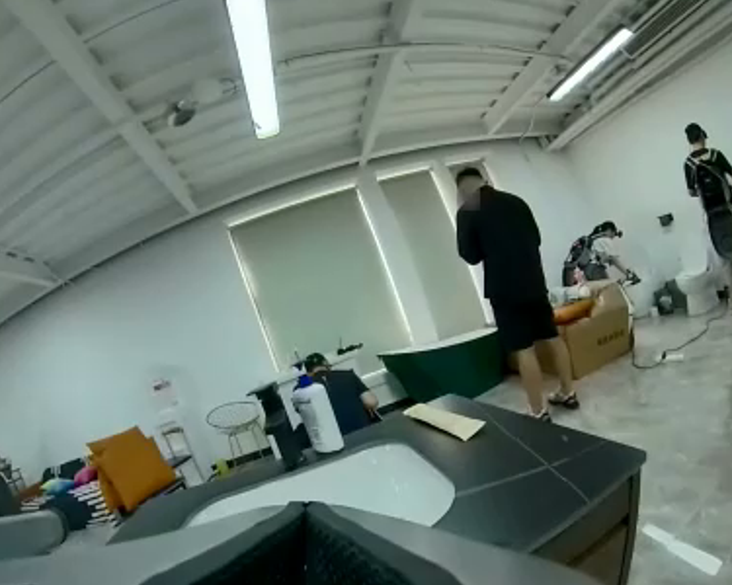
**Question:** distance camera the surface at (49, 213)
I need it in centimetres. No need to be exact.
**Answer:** approximately 178 cm

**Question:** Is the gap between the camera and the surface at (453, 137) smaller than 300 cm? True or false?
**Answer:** false

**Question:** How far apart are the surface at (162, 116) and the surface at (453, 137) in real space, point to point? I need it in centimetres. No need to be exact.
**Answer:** approximately 320 cm

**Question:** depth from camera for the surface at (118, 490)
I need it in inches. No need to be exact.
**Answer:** approximately 43 in

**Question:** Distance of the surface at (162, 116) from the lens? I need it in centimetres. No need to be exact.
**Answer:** approximately 180 cm

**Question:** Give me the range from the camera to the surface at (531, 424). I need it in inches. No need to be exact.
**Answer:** approximately 17 in

